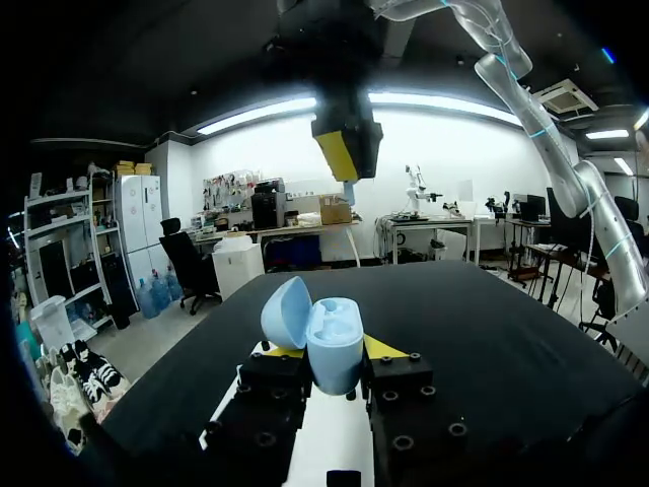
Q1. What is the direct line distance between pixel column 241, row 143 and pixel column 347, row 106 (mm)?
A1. 3626

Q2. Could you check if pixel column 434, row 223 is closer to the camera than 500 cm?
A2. yep

